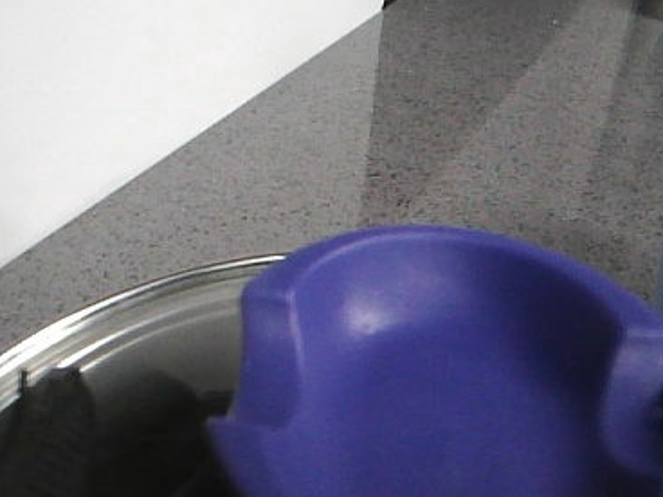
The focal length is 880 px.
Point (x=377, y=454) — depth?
Approximately 3.9 in.
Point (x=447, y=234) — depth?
Approximately 4.8 in.
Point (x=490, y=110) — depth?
Approximately 23.9 in.
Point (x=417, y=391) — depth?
Approximately 4.2 in.
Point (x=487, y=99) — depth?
Approximately 24.4 in.
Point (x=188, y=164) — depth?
Approximately 20.1 in.
